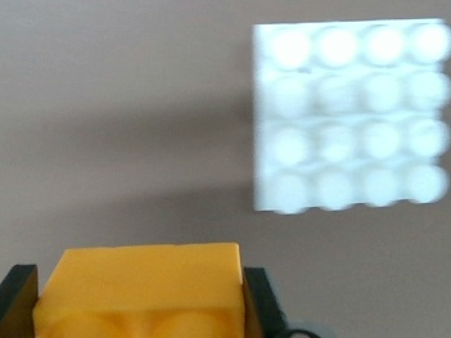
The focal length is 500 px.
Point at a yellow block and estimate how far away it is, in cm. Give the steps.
Pixel: (143, 320)
Edge pixels: (35, 323), (243, 323)
Size in pixels = 243 - 35 = 208 px
Physical size ~ 6.0 cm
Distance = focal length * physical size / size in pixels = 500 * 6.0 / 208 = 14.4 cm
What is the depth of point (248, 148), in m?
0.342
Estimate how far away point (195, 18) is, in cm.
32.4
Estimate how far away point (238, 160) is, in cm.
34.2
